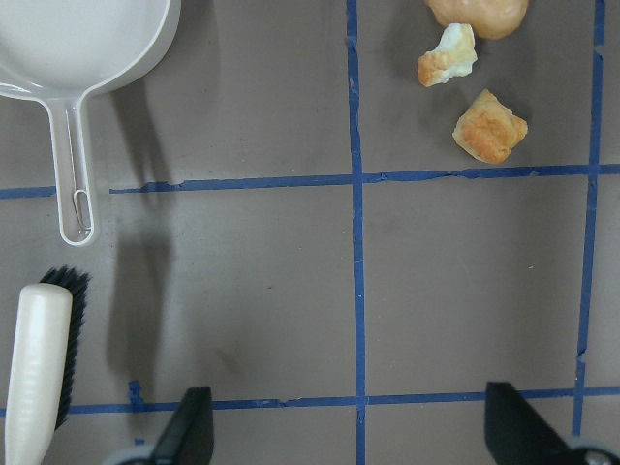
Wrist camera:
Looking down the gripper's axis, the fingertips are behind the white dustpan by 26.7cm.
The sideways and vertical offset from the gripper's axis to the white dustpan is 23.3cm left and 19.2cm up.
